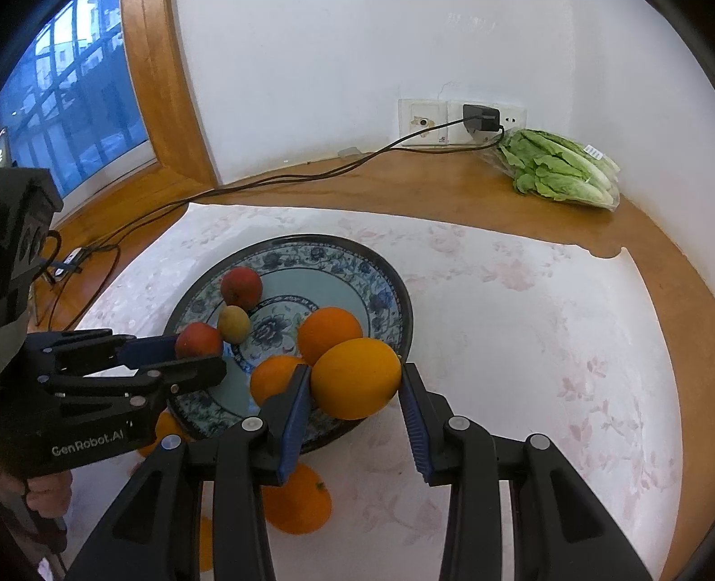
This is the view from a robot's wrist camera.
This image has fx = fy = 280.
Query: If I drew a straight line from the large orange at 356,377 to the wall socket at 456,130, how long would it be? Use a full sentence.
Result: From the large orange at 356,377 to the wall socket at 456,130 it is 491 millimeters.
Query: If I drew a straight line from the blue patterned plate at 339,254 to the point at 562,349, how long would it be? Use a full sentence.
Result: From the blue patterned plate at 339,254 to the point at 562,349 it is 178 millimeters.
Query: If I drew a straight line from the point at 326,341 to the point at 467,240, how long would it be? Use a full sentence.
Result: From the point at 326,341 to the point at 467,240 it is 172 millimeters.
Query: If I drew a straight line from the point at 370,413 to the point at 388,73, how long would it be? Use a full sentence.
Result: From the point at 370,413 to the point at 388,73 it is 480 millimeters.
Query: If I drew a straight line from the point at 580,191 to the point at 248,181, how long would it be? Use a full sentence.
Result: From the point at 580,191 to the point at 248,181 it is 509 millimeters.
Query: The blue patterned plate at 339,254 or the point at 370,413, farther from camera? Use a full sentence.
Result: Of the blue patterned plate at 339,254 and the point at 370,413, the more remote from the camera is the blue patterned plate at 339,254.
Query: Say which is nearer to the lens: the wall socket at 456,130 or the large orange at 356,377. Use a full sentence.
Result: When the wall socket at 456,130 and the large orange at 356,377 are compared by distance to the camera, the closer is the large orange.
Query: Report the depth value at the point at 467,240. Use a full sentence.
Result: From the viewpoint of this photo, the point at 467,240 is 239 millimeters away.
